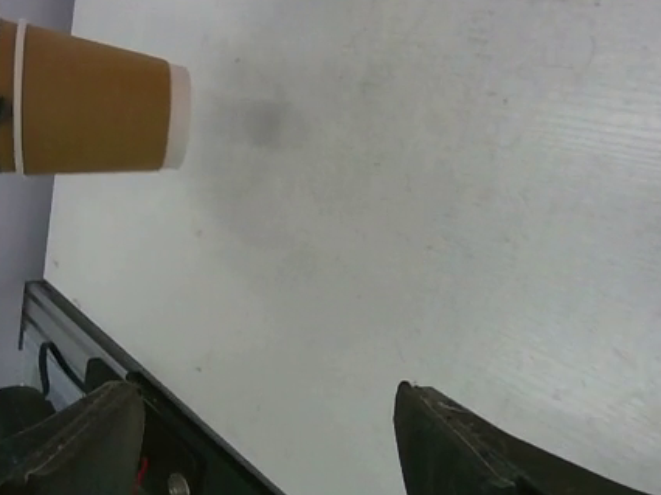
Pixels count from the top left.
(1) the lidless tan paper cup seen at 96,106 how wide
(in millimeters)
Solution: 68 mm
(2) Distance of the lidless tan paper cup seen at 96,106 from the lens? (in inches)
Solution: 12.6 in
